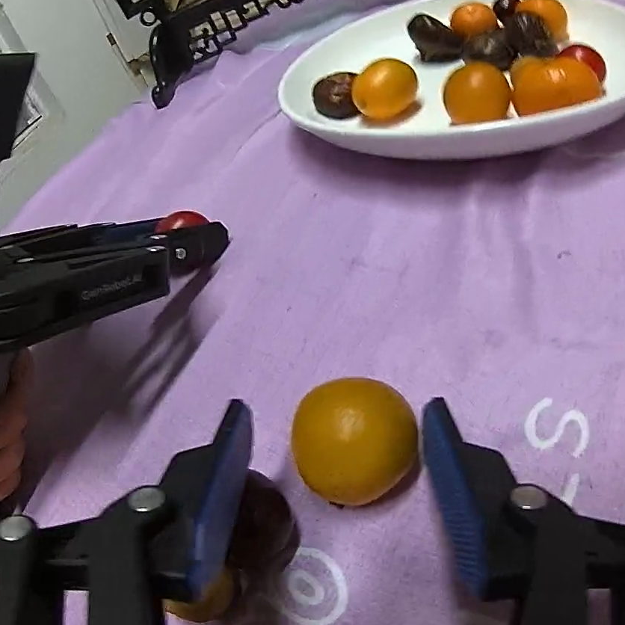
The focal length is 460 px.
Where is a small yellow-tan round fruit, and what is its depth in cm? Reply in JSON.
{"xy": [354, 435], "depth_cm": 11.5}
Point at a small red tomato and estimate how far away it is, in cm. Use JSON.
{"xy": [587, 51], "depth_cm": 20.2}
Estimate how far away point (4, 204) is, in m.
1.044
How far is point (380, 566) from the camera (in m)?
0.115
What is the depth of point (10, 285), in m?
0.123
